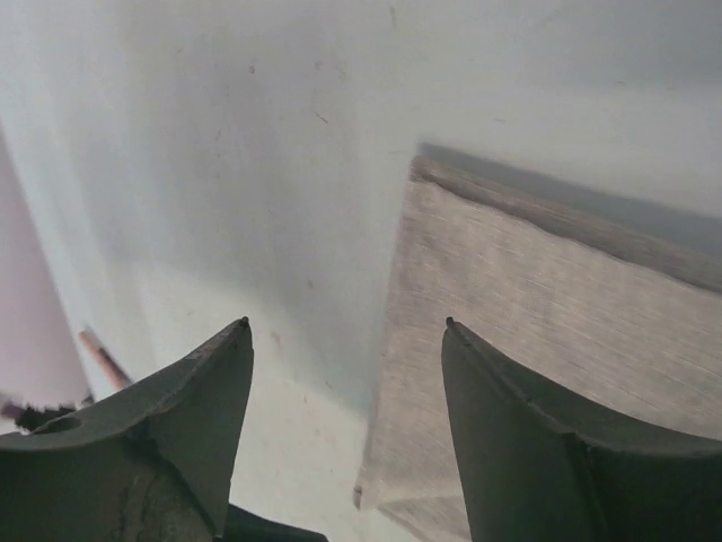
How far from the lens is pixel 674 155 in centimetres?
16.9

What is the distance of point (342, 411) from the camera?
34.6 centimetres

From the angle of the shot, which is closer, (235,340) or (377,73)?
(235,340)

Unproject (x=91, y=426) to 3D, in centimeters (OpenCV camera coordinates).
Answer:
(-3.9, 2.3, 7.0)

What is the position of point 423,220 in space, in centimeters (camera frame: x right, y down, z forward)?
(3.1, -2.5, 24.5)

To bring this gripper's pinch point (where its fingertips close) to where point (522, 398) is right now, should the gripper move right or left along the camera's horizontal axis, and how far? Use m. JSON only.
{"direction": "right", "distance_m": 0.033}

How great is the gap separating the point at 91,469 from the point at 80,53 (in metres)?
0.46

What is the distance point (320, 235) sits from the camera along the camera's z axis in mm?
296

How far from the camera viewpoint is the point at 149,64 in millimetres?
351

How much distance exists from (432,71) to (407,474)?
0.812ft

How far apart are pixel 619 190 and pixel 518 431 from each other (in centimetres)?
13.6

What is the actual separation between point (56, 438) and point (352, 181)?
0.22 meters

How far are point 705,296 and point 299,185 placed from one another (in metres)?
0.21

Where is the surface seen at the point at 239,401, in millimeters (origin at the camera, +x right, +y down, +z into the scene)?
(-33, 35, 130)

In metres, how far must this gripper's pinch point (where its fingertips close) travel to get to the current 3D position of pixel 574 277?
0.11

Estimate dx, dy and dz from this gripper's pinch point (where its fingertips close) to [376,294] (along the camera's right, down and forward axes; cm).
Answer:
(1.3, -0.4, 13.4)

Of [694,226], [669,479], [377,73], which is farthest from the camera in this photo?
[377,73]

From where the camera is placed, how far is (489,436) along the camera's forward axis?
0.325 feet

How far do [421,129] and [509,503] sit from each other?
0.582 ft

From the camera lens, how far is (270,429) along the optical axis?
423 millimetres

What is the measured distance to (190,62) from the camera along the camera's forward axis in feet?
1.05

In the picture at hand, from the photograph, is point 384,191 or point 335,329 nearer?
point 384,191

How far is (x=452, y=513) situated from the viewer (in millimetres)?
301

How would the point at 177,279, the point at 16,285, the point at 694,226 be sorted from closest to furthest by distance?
the point at 694,226, the point at 177,279, the point at 16,285

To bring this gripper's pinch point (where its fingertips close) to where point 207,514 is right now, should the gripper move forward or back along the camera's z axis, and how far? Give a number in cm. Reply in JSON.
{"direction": "back", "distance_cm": 4.9}

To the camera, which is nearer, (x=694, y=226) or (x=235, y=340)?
(x=235, y=340)

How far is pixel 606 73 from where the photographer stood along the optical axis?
0.17 m
